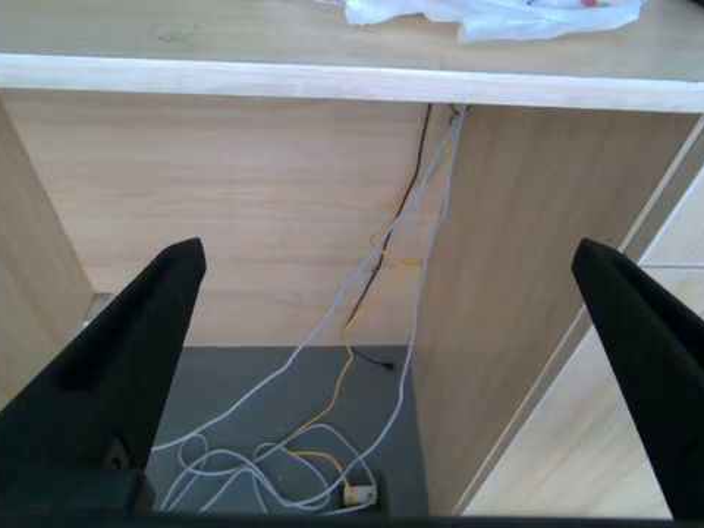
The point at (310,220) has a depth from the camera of 92 cm.
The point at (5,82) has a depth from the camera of 27 cm.
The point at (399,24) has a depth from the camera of 29 cm.
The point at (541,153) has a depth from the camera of 52 cm.
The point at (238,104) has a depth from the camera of 77 cm.
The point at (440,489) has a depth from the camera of 91 cm.
